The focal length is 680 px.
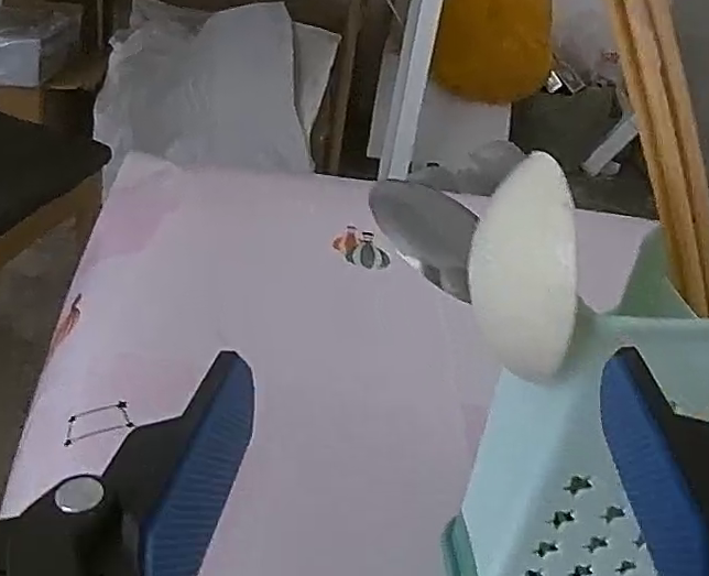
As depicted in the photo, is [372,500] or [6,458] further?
[6,458]

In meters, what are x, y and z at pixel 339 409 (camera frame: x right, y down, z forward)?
(-0.008, 0.058, 0.322)

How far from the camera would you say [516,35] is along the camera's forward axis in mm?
1615

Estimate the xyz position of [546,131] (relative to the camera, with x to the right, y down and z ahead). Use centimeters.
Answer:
(54.1, -43.8, 182.3)

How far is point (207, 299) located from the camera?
0.39 meters

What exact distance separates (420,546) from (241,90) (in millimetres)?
1327

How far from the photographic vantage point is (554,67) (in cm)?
181.2

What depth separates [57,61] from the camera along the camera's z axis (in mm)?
1210

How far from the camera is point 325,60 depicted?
4.861ft

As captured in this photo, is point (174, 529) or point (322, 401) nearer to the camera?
point (174, 529)

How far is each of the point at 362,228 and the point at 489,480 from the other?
29.4 centimetres

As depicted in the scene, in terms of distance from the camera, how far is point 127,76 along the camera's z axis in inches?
49.81

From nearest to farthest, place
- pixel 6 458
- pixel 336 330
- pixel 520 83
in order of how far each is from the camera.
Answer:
pixel 336 330 < pixel 6 458 < pixel 520 83

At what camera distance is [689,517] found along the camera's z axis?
76 millimetres

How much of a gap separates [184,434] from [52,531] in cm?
2.7

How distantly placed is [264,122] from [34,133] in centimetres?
83.7

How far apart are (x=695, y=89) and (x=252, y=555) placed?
200.3cm

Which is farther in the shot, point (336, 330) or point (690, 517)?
point (336, 330)

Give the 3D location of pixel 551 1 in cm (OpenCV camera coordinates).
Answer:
(56.6, -82.9, 178.9)

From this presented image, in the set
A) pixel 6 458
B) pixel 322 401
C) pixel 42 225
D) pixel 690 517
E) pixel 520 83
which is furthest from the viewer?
pixel 520 83

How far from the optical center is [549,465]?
18.0 cm

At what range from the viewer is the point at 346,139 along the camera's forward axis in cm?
171.5

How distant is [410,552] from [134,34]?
4.022ft
